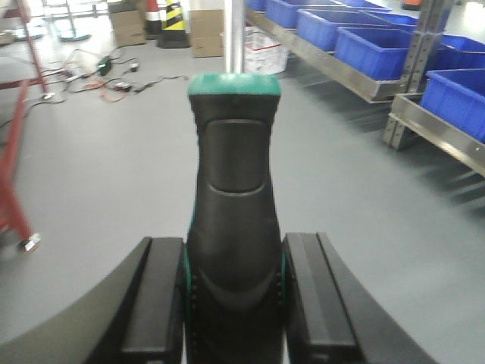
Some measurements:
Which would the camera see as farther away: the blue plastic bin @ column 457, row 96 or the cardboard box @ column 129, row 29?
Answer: the cardboard box
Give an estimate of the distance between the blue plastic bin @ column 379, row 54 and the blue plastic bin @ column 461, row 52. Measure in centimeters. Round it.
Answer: 50 centimeters
